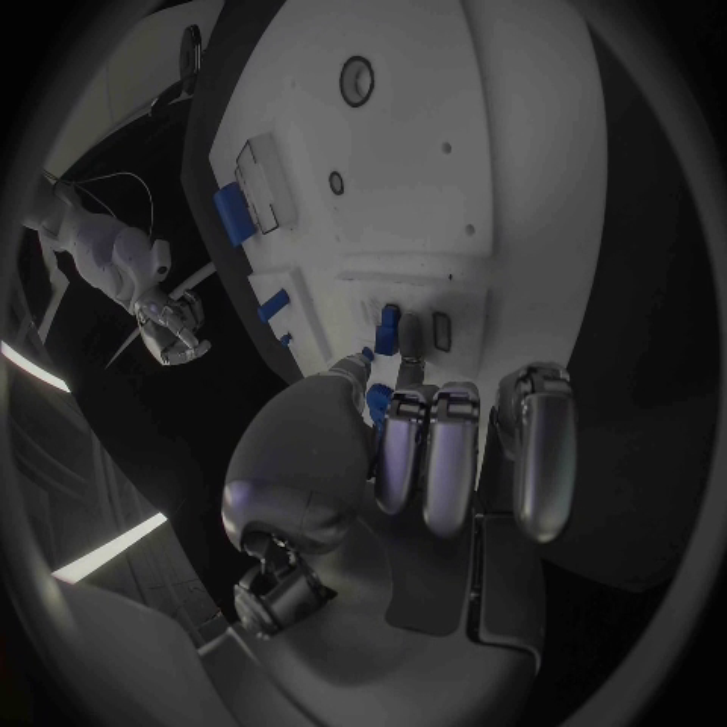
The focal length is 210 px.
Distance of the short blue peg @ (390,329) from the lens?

13.6 cm

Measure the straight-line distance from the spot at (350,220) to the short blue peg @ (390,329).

6.3 cm

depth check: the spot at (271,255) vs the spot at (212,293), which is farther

The spot at (212,293)

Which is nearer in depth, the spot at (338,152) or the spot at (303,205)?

The spot at (338,152)

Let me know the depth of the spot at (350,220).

11.7 cm

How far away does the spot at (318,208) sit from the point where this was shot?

13.7 cm

